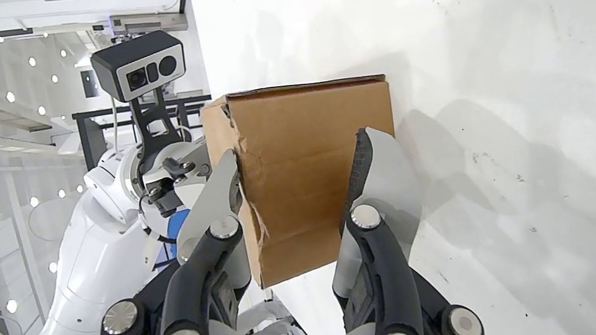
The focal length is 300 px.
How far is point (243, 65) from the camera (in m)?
0.36
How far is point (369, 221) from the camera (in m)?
0.09
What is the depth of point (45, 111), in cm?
481.3
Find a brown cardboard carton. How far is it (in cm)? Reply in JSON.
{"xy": [292, 137], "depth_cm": 12.3}
